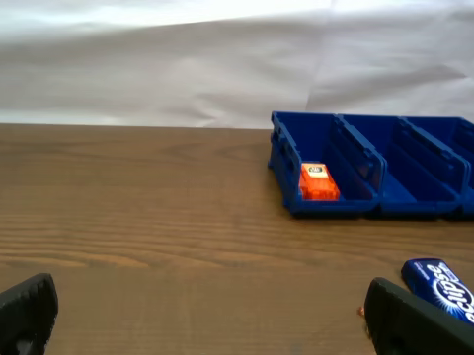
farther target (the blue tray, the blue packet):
the blue tray
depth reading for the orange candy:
40.1 cm
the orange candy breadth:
4.6 cm
